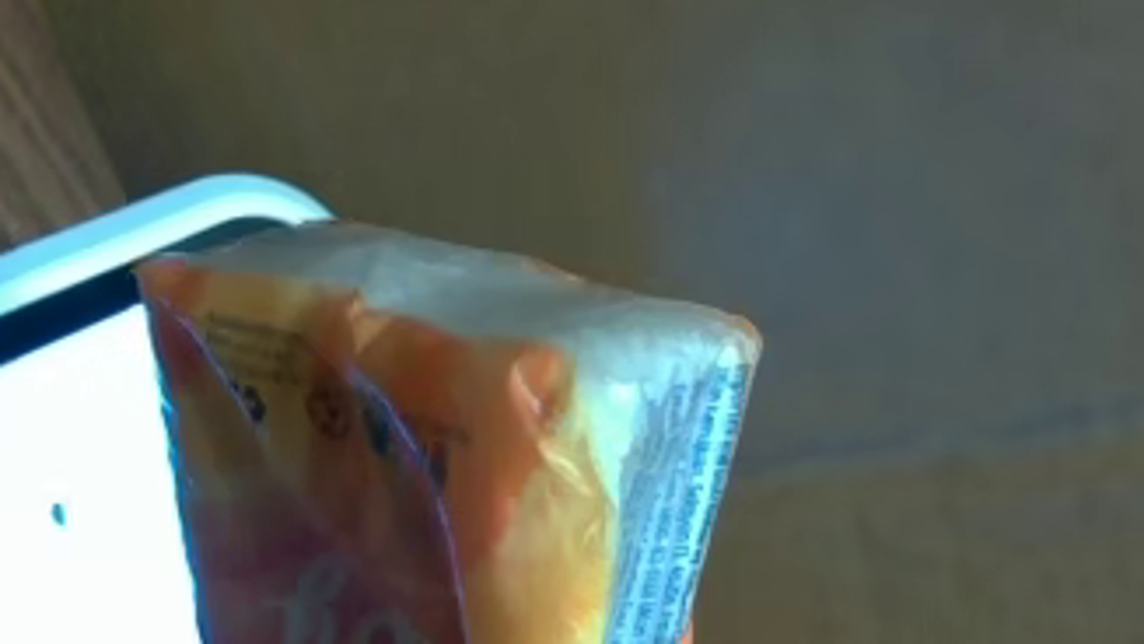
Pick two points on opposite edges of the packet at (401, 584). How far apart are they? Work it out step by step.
True span: about 4.5 cm
Opposite edges: (197, 584), (697, 584)
Apparent span = 697 - 197 = 500 px
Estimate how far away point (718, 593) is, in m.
0.242
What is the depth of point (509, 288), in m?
0.094
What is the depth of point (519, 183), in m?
0.232
